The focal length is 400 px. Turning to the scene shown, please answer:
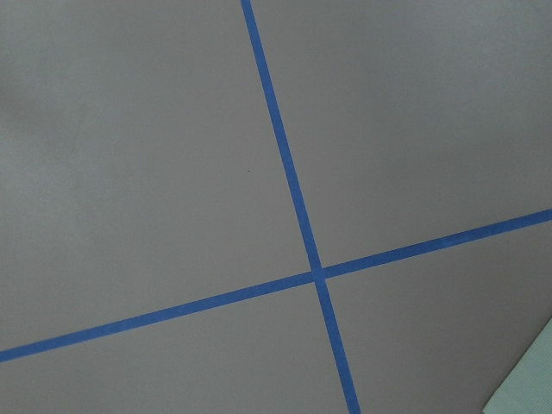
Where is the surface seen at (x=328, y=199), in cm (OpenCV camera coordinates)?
(4.9, -0.9, 38.0)

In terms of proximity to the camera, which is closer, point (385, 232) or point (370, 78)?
point (385, 232)

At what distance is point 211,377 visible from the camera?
36.1cm

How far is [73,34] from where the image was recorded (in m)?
0.44

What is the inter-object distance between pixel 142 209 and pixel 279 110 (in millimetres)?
167

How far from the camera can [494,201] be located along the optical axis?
36.6cm

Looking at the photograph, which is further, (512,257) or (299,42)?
(299,42)

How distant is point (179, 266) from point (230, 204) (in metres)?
0.08

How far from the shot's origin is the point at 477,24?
39.8 centimetres

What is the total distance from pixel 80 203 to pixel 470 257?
37.5cm

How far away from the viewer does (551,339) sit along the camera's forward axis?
0.34 m

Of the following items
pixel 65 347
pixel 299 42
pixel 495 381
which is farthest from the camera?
pixel 299 42

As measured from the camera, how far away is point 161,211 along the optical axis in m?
0.39

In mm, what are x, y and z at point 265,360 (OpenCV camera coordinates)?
(-10, 136, 359)

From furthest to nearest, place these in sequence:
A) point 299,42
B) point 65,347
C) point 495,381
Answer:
point 299,42 → point 65,347 → point 495,381

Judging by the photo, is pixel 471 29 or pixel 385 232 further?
pixel 471 29

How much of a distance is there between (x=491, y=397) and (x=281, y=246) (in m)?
0.22

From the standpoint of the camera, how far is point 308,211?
0.38m

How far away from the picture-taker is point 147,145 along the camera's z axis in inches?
16.02

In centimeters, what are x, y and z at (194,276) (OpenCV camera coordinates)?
(-7.7, 6.3, 37.8)

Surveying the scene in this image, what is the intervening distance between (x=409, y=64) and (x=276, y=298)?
263 mm

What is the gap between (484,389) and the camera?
33.9cm

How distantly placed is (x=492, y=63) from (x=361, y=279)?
0.808 ft
